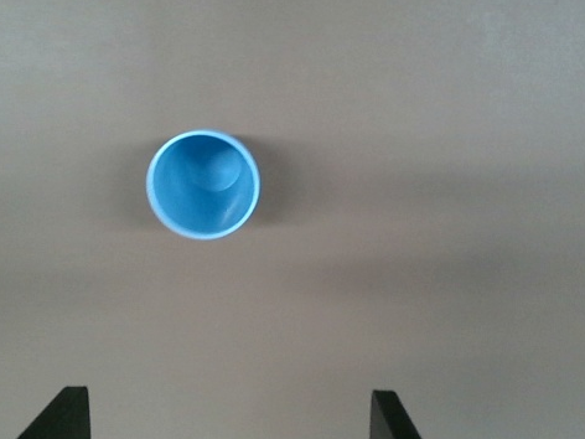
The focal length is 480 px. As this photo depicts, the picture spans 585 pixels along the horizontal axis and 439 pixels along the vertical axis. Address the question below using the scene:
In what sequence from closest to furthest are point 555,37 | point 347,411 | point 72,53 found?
point 72,53
point 555,37
point 347,411

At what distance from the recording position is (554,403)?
20.89 inches

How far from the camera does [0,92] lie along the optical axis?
40.4 cm

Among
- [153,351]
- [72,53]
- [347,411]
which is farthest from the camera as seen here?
[347,411]

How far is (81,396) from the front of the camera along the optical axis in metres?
0.141

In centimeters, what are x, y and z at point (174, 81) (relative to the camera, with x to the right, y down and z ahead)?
(-10.3, -12.0, 41.4)

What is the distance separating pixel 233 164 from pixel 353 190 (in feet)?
0.374

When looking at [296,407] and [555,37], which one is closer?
[555,37]

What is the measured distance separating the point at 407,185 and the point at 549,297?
0.193m

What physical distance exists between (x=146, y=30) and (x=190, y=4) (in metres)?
0.043

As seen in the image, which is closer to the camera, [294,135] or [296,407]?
[294,135]

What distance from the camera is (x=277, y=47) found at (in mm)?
413

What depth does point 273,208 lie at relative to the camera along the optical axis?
17.75 inches

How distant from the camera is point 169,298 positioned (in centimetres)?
46.6

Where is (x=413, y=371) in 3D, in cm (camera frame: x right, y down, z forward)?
(12.6, 15.9, 50.8)

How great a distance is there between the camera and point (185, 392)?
1.625 feet

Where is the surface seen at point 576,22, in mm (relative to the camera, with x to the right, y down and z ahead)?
(246, -170, 428)

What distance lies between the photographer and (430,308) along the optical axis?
0.490 meters

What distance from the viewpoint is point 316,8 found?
408mm

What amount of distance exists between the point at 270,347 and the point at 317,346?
4.8 centimetres

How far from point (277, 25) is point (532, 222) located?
30.4cm

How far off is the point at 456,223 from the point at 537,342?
6.43 inches

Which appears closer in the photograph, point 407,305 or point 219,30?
point 219,30
